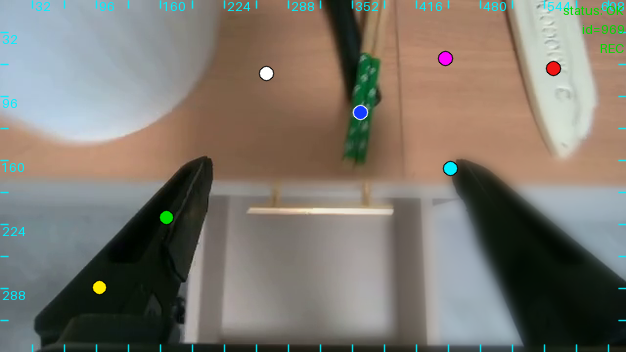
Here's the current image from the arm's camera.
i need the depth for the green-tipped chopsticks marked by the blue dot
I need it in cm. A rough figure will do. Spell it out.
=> twenty centimetres
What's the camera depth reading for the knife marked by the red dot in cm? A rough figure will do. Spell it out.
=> twenty-one centimetres
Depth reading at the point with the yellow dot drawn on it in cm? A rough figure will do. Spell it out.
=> seven centimetres
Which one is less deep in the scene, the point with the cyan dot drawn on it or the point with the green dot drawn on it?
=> the point with the green dot drawn on it
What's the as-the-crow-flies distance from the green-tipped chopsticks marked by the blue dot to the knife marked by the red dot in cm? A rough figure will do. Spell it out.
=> thirteen centimetres
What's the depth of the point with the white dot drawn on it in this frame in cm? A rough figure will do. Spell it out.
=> twenty-one centimetres
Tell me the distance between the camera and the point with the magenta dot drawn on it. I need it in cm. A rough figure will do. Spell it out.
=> twenty-one centimetres
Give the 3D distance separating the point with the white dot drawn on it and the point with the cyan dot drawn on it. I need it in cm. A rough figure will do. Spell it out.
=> thirteen centimetres
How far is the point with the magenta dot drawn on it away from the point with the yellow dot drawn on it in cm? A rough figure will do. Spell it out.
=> twenty-two centimetres
